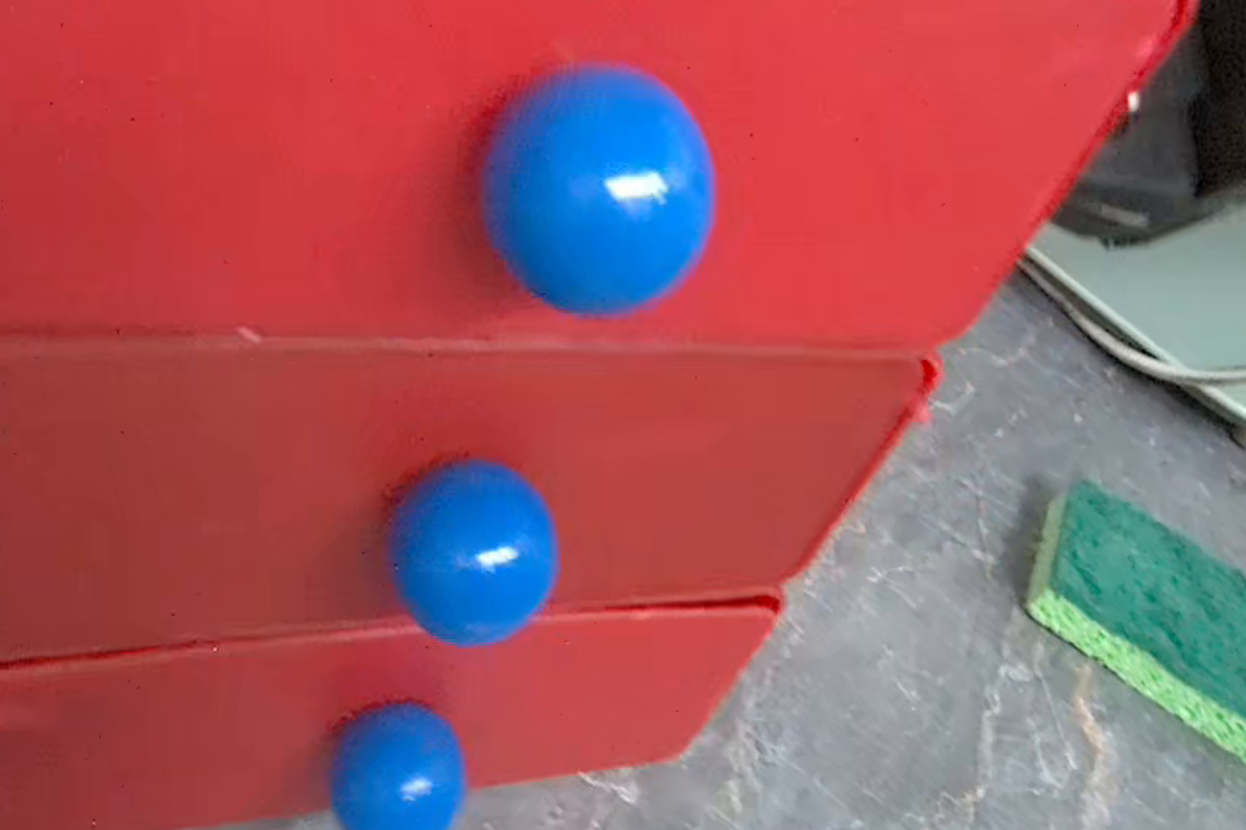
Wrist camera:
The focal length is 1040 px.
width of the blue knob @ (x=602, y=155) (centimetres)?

2.9 cm

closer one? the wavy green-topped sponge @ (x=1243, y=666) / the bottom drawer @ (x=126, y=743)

The bottom drawer

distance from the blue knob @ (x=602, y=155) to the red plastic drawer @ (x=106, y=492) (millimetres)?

95 mm

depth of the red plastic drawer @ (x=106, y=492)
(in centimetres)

16.4 cm

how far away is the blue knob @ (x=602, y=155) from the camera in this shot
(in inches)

4.9 in

